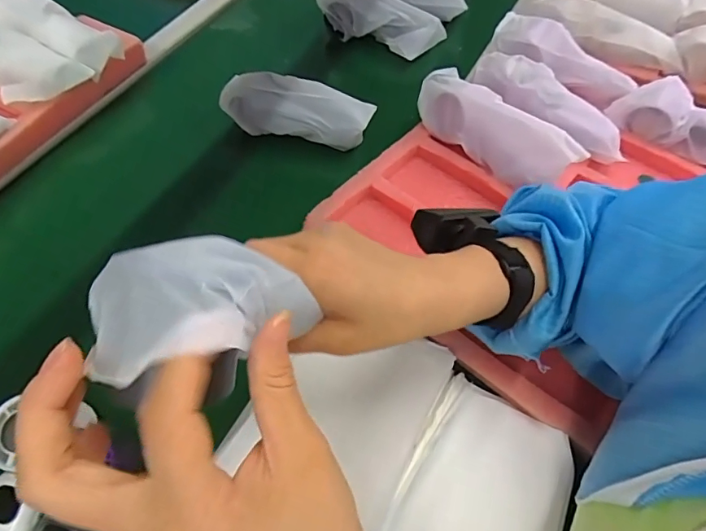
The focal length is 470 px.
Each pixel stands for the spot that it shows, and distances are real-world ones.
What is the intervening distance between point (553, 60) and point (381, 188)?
0.270 meters

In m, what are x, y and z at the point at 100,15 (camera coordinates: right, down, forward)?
(-0.451, -0.446, 0.835)

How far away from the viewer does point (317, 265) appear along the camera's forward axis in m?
0.242

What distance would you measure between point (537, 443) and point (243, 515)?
292 millimetres

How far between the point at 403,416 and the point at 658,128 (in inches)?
16.64

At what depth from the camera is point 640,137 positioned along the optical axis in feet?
1.727

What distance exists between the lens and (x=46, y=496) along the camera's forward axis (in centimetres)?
15.4

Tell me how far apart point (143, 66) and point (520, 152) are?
52.5 centimetres

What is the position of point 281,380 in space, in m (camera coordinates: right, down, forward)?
(-0.028, 0.046, 0.187)

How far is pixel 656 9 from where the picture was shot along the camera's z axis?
2.041 feet

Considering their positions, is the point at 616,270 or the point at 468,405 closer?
the point at 616,270

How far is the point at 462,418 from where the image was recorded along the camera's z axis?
1.268 ft

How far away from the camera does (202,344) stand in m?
0.165

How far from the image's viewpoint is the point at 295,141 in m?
0.578

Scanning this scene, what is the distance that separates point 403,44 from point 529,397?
0.501 m

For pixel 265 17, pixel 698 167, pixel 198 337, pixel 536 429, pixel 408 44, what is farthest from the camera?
pixel 265 17

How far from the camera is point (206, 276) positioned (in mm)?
176

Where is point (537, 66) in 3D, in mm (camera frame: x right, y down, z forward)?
(209, -226, 530)

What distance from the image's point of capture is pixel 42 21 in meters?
0.594

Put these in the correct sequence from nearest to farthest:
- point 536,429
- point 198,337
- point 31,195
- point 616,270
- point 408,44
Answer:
point 198,337 → point 616,270 → point 536,429 → point 31,195 → point 408,44

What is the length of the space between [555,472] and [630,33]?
56.0 cm

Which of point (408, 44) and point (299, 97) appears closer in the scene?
point (299, 97)

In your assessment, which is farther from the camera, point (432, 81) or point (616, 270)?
point (432, 81)
